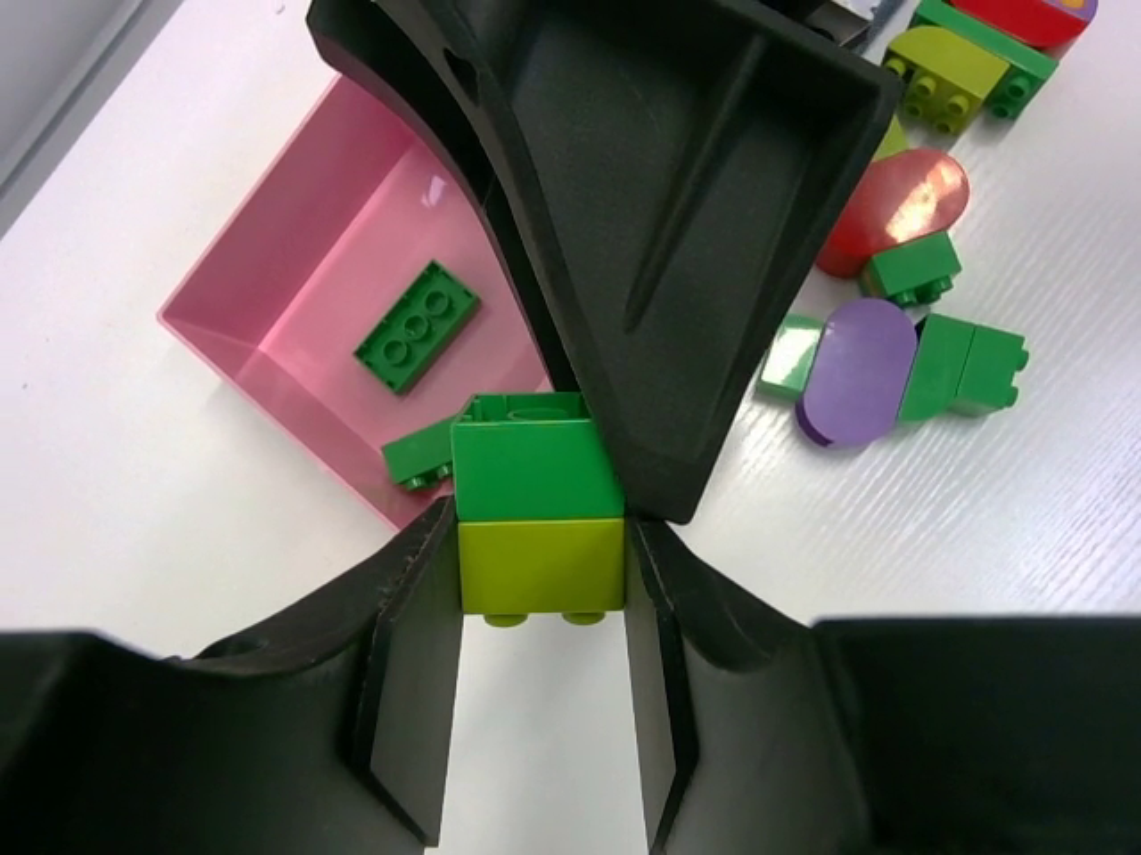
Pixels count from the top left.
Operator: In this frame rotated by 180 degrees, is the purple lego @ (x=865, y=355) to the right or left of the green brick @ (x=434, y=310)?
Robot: Left
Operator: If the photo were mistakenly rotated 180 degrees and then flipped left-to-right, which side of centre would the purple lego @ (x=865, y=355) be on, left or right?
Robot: Right
